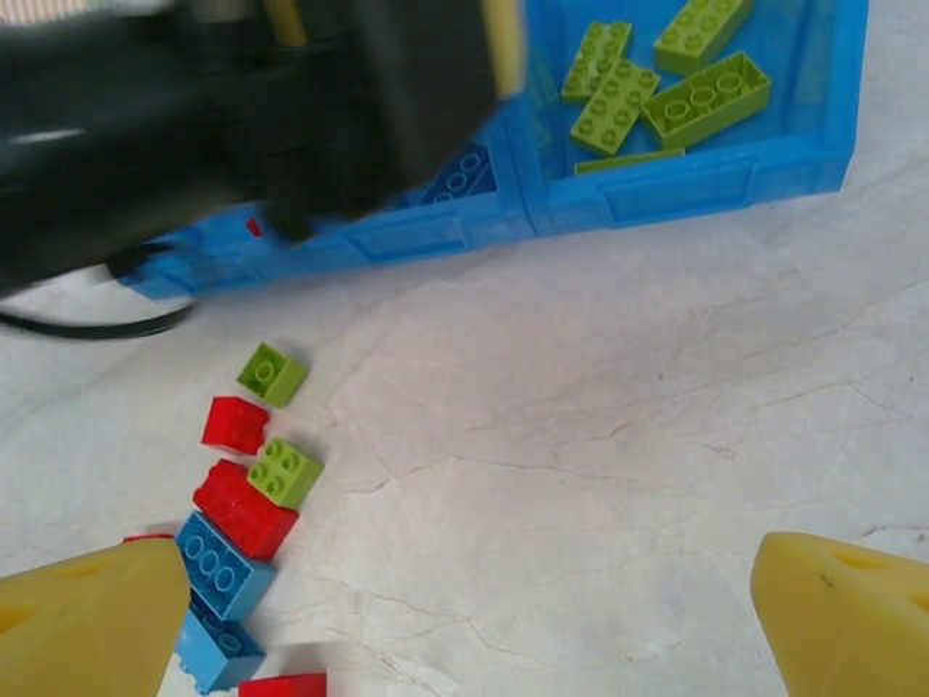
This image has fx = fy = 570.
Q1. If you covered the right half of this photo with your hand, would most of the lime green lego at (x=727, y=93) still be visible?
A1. no

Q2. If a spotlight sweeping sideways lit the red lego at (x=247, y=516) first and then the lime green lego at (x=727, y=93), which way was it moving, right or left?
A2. right

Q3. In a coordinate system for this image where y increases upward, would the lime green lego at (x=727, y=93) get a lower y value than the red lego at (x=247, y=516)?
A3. no

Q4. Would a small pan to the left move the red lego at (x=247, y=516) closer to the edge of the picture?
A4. no

